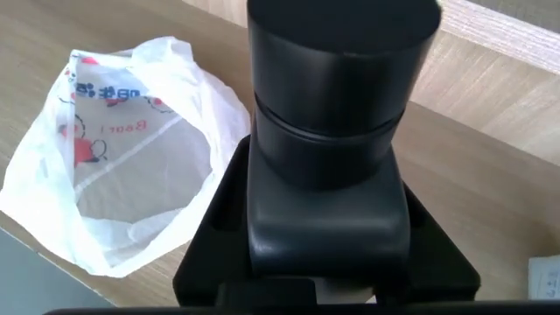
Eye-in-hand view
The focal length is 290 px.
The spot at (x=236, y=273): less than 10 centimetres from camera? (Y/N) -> Y
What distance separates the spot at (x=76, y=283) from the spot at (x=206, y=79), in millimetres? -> 293 millimetres
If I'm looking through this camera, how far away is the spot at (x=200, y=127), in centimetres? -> 33.9 centimetres
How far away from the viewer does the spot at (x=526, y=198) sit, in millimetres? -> 435 millimetres
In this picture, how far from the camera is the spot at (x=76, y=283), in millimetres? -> 339 millimetres
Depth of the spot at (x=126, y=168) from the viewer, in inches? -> 15.5 inches
